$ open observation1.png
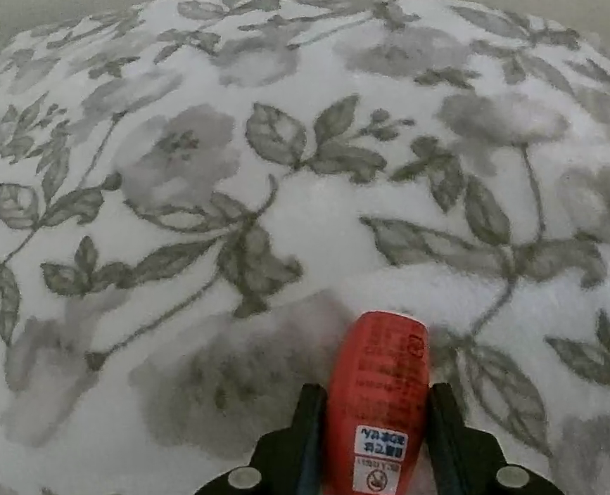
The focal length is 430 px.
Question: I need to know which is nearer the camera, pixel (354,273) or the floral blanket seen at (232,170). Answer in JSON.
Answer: {"estimate": "pixel (354,273)"}

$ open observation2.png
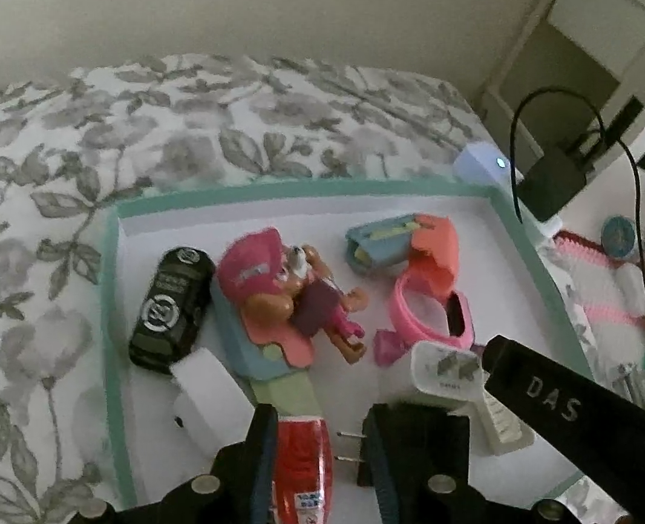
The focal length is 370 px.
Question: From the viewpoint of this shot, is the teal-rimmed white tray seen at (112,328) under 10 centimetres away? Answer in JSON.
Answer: {"estimate": false}

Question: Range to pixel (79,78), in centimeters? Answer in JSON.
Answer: {"estimate_cm": 31.8}

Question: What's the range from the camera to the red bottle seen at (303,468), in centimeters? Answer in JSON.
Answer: {"estimate_cm": 13.9}

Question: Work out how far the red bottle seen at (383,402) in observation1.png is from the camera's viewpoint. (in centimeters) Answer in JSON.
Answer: {"estimate_cm": 10.2}

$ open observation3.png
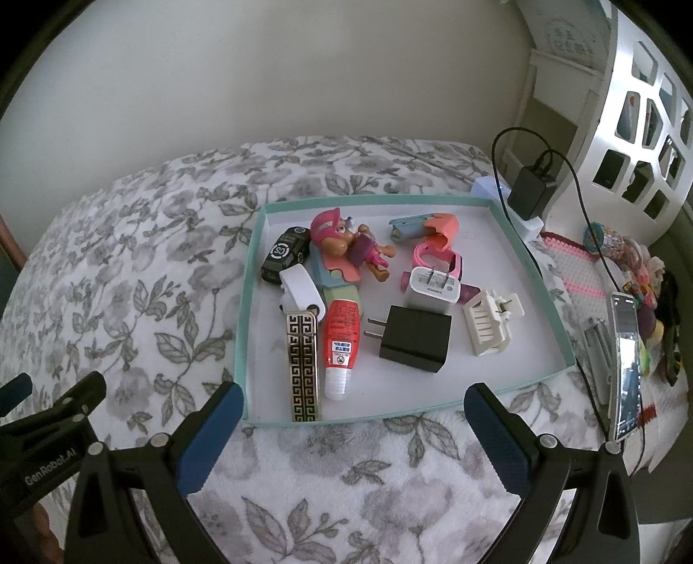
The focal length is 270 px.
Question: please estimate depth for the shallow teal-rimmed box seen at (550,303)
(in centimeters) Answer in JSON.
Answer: {"estimate_cm": 21.8}

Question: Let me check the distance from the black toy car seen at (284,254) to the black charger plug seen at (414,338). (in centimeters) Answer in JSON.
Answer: {"estimate_cm": 13.8}

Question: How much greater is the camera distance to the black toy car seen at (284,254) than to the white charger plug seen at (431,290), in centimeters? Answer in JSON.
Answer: {"estimate_cm": 3.7}

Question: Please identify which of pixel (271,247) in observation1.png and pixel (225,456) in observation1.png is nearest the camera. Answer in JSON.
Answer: {"estimate": "pixel (225,456) in observation1.png"}

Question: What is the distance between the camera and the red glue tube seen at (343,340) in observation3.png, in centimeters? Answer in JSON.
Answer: {"estimate_cm": 19.6}

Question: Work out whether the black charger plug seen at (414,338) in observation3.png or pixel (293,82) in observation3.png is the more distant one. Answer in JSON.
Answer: {"estimate": "pixel (293,82) in observation3.png"}

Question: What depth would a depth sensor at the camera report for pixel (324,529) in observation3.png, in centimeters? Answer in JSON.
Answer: {"estimate_cm": 14.5}

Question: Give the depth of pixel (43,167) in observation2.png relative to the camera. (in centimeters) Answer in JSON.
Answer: {"estimate_cm": 23.8}

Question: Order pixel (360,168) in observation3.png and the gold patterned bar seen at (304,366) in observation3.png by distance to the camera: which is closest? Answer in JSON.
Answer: {"estimate": "gold patterned bar seen at (304,366) in observation3.png"}

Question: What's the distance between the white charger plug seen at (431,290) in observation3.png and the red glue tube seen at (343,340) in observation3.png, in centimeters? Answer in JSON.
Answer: {"estimate_cm": 7.8}

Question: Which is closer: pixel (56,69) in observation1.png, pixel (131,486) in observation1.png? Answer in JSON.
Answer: {"estimate": "pixel (131,486) in observation1.png"}

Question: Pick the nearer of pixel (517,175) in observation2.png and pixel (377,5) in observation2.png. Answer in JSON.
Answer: {"estimate": "pixel (517,175) in observation2.png"}

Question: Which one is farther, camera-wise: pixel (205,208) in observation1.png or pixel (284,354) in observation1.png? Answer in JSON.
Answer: {"estimate": "pixel (205,208) in observation1.png"}

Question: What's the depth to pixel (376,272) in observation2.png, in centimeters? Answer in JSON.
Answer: {"estimate_cm": 24.3}

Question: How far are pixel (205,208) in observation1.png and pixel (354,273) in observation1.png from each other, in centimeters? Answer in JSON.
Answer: {"estimate_cm": 6.8}

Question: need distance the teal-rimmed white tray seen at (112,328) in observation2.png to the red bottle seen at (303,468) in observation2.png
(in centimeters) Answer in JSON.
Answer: {"estimate_cm": 11.6}

